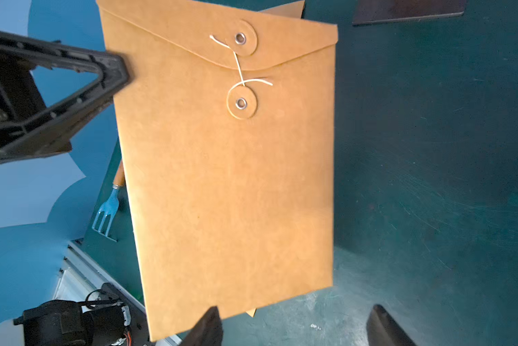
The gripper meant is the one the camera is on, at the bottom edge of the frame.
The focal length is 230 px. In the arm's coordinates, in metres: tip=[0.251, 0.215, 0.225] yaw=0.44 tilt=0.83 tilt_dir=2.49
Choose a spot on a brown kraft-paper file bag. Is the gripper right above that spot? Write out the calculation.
Brown kraft-paper file bag: pixel (224, 177)
Spot straight below the gripper: (370, 278)
Error right in the picture ≈ -0.069 m
Error up in the picture ≈ 0.076 m
Picture right, in the arm's axes = (cos(yaw), sin(yaw)) = (cos(0.44), sin(0.44)) = (0.905, 0.426)
Picture up, in the arm's axes = (-sin(yaw), cos(yaw)) = (-0.426, 0.905)
Move = error right * picture right + error up * picture up = -0.069 * (0.905, 0.426) + 0.076 * (-0.426, 0.905) = (-0.095, 0.039) m
New position = tip + move = (0.251, 0.215) + (-0.095, 0.039) = (0.156, 0.254) m
Length of the move = sqrt((-0.095)^2 + 0.039^2) = 0.103 m
Lined up (within 0.02 m)? 0.103 >= 0.02, so no
